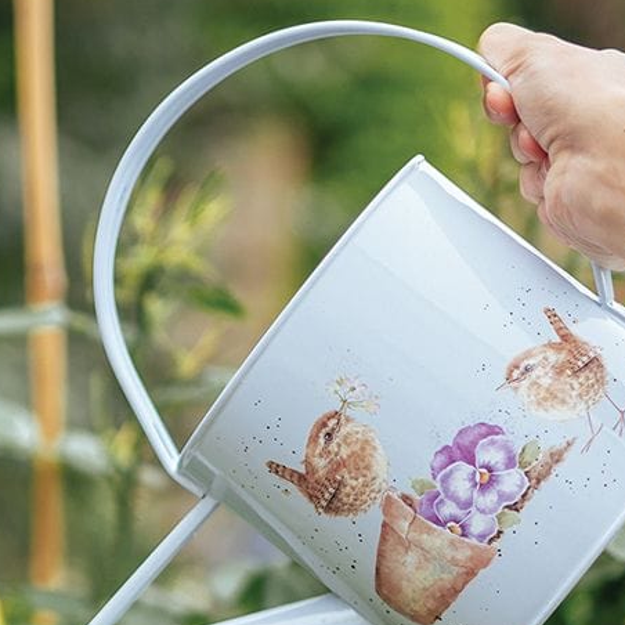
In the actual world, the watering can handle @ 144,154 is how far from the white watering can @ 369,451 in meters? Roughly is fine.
0.16
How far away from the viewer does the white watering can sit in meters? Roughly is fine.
1.00
